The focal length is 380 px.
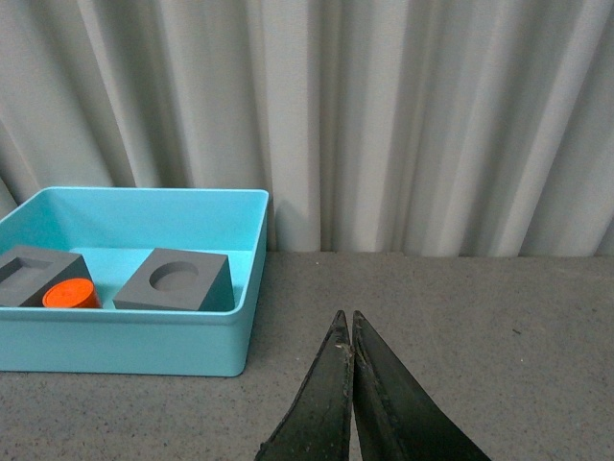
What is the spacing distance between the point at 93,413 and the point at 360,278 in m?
0.346

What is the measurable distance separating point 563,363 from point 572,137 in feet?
0.992

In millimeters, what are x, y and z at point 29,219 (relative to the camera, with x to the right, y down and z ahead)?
(-371, -21, 504)

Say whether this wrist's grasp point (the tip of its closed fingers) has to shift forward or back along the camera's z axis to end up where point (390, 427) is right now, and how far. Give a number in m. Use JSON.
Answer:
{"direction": "back", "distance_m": 0.037}

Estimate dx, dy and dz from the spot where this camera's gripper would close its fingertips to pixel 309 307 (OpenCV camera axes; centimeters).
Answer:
(-0.6, 6.9, 38.2)

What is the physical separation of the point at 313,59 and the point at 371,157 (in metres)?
0.149

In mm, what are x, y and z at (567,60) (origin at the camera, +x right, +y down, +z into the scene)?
(299, -201, 435)

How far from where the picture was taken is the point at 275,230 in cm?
57.9

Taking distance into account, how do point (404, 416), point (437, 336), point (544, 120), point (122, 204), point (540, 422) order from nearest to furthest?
point (404, 416) → point (540, 422) → point (437, 336) → point (544, 120) → point (122, 204)

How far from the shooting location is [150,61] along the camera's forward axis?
482 mm

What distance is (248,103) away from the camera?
50.3cm

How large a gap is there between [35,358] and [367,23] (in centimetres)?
50.6

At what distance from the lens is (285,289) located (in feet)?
1.677

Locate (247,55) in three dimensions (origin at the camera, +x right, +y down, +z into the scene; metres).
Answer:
(-0.074, -0.223, 0.471)

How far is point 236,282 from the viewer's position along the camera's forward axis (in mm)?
518

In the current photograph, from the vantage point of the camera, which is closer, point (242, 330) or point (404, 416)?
point (404, 416)

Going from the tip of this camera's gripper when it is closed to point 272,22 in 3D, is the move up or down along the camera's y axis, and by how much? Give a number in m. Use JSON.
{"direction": "up", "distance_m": 0.259}

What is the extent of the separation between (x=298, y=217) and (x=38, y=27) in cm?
38.1

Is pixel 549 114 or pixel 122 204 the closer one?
pixel 549 114

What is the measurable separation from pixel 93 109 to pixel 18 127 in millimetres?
90

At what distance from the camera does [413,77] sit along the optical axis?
18.56 inches

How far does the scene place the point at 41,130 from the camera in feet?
1.588

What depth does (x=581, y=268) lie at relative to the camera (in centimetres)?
55.1

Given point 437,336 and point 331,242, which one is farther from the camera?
point 331,242

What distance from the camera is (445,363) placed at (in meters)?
0.410

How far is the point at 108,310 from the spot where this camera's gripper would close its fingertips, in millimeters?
299

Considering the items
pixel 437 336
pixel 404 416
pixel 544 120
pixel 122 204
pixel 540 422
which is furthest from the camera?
pixel 122 204
